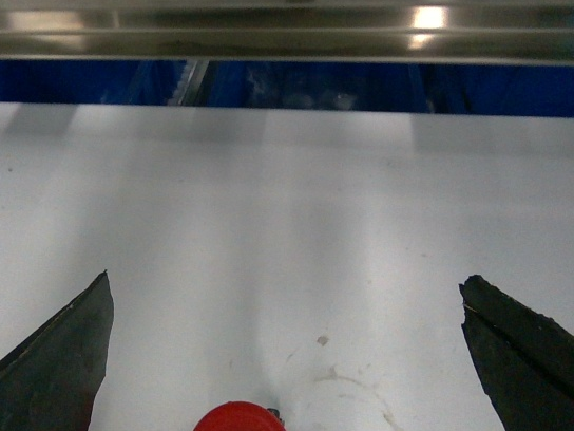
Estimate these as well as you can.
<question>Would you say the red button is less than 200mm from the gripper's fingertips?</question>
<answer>yes</answer>
